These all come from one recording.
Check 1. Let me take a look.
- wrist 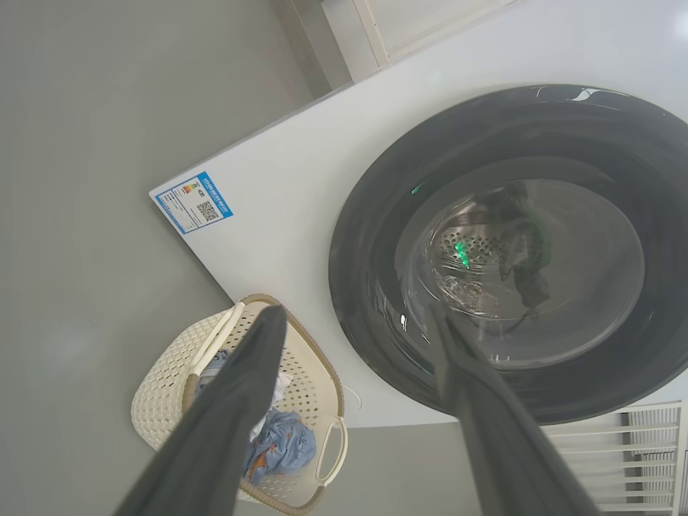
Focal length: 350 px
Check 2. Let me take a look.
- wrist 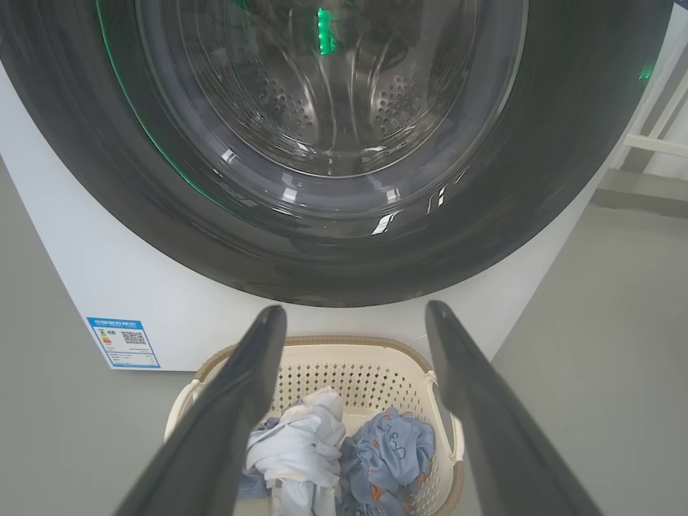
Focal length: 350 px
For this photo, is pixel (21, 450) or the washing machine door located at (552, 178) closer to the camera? The washing machine door located at (552, 178)
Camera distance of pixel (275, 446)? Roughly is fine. About 36 cm
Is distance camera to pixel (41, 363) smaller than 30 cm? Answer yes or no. No
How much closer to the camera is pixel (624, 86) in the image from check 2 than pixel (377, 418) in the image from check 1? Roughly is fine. 45 cm
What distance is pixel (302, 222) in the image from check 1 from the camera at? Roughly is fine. About 46 cm
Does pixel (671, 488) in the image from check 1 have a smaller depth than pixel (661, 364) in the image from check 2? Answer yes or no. No
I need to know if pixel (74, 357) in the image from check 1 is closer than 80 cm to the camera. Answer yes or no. Yes
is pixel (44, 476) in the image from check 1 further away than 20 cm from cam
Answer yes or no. Yes
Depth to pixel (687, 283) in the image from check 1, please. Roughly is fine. About 36 cm
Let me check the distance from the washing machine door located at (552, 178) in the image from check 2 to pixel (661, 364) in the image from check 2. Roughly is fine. About 63 cm
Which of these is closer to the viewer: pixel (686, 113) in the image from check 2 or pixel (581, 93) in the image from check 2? Pixel (581, 93) in the image from check 2
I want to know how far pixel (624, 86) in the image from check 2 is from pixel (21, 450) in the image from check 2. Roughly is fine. About 72 cm
